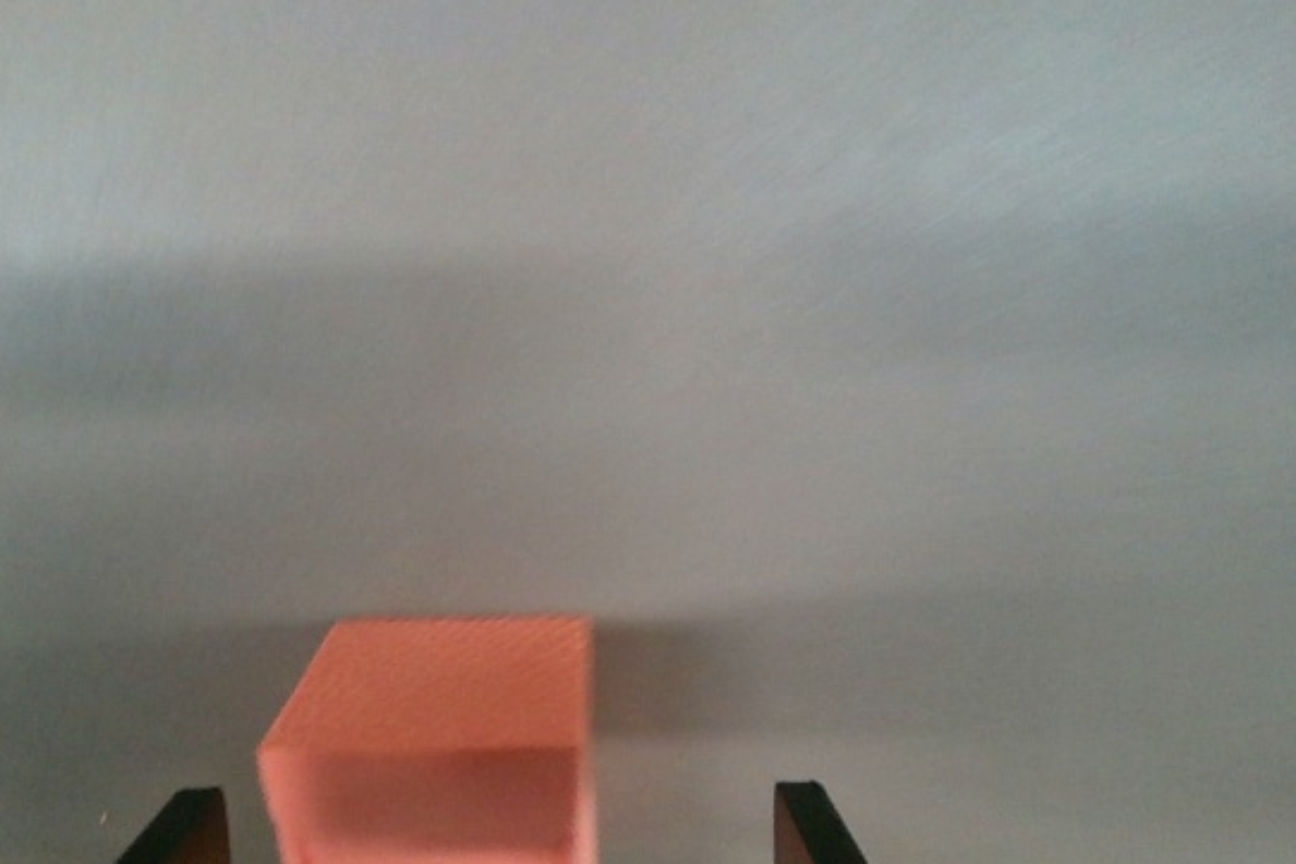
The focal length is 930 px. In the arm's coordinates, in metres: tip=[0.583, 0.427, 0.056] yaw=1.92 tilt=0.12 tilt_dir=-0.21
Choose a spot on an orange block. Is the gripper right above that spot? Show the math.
Orange block: pixel (427, 750)
Spot straight below the gripper: (503, 796)
Offset right in the image ~ -0.013 m
Offset up in the image ~ 0.009 m
Image right, in the arm's axes = (cos(yaw), sin(yaw)) = (cos(1.92), sin(1.92)) = (-0.342, 0.940)
Image up, in the arm's axes = (-sin(yaw), cos(yaw)) = (-0.940, -0.342)
Move = offset right * image right + offset up * image up = -0.013 * (-0.342, 0.940) + 0.009 * (-0.940, -0.342) = (-0.004, -0.015) m
Goal = tip + move = (0.583, 0.427) + (-0.004, -0.015) = (0.579, 0.412) m
Length of the move = sqrt((-0.004)**2 + (-0.015)**2) = 0.016 m
Lined up (within 0.02 m)? 0.016 < 0.02, so yes
